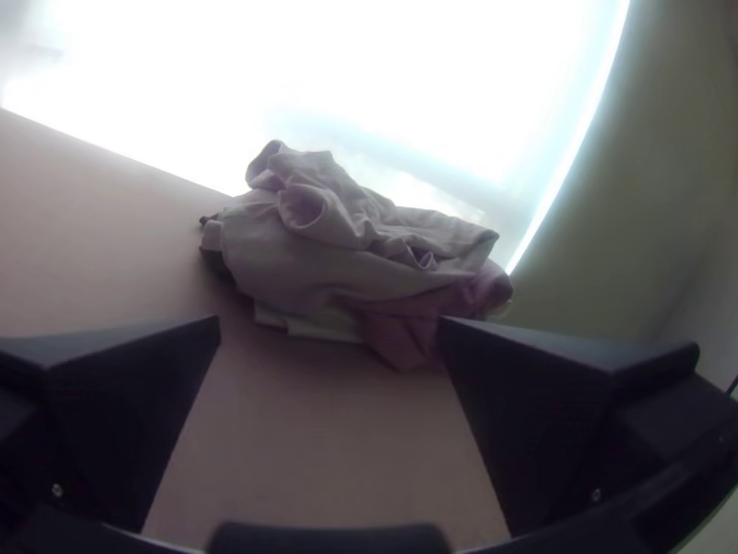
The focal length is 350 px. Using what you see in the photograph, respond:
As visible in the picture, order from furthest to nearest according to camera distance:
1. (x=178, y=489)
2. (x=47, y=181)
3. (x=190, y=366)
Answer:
(x=47, y=181) > (x=178, y=489) > (x=190, y=366)

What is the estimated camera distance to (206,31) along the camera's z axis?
18.73 inches

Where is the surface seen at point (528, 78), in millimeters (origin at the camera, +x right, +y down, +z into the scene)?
(347, -398, 597)

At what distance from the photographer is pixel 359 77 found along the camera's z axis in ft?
1.856

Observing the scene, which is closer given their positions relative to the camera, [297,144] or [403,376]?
[403,376]

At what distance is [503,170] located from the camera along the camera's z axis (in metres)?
0.689

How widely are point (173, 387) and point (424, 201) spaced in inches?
26.30

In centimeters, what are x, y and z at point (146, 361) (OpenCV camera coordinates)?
(-4.7, 2.0, 6.3)

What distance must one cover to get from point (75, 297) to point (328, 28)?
1.910 feet

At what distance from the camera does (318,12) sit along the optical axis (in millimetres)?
496

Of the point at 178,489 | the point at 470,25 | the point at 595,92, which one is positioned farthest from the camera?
the point at 595,92

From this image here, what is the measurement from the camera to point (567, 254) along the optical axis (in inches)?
30.97

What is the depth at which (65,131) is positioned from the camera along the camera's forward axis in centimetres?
39.9

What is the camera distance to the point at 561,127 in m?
0.656

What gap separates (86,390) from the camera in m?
0.045

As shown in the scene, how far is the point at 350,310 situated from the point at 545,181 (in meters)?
0.620

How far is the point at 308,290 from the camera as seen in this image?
0.295m

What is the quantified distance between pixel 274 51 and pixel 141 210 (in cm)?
38.3

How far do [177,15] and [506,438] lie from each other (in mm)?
746

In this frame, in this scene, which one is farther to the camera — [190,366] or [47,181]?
[47,181]

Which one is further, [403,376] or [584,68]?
[584,68]

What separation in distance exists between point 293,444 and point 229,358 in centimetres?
8.4

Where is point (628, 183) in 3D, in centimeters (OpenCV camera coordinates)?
(69.4, -21.6, 71.6)
